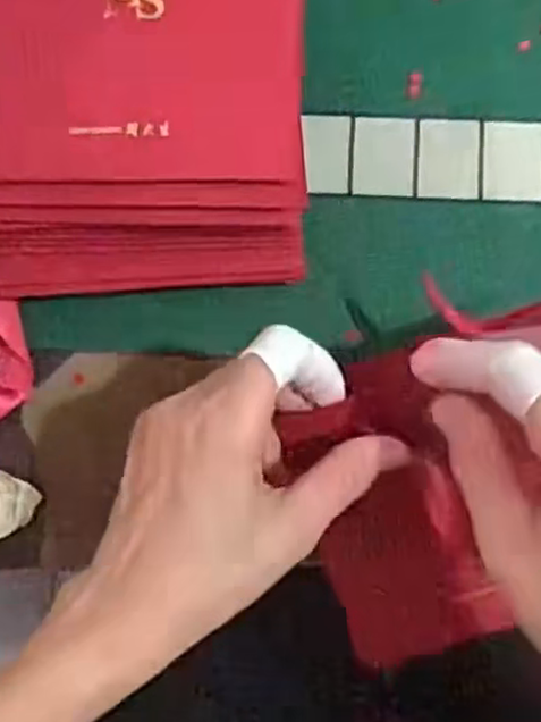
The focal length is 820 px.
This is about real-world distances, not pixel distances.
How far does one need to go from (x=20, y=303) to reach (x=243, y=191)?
12.1cm

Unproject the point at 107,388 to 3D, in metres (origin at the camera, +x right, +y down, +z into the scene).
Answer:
(-0.082, 0.014, 0.402)

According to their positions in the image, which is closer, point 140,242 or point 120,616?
point 120,616

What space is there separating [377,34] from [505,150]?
88 mm

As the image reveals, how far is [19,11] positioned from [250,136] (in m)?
0.11

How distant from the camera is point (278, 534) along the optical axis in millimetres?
296

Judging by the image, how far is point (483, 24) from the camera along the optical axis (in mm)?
412

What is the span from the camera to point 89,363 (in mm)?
398

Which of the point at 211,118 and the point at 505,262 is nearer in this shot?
the point at 211,118

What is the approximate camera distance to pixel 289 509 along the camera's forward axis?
30.0 cm

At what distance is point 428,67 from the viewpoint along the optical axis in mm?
412

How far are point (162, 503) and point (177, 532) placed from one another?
12 millimetres

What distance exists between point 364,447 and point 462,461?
1.54 inches

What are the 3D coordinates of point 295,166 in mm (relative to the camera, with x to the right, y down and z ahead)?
(10, -84, 349)

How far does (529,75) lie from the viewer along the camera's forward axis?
0.41 meters

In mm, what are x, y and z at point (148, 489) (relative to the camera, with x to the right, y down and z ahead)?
(-44, 46, 292)

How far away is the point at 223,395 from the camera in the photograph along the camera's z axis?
291 millimetres

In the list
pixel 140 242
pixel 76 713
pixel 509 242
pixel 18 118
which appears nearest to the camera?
pixel 76 713

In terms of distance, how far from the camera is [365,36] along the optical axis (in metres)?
0.41

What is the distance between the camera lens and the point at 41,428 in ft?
1.31

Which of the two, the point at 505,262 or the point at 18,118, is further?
the point at 505,262

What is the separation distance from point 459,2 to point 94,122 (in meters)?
0.21

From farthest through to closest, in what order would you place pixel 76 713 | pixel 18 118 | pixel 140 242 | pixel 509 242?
pixel 509 242, pixel 140 242, pixel 18 118, pixel 76 713
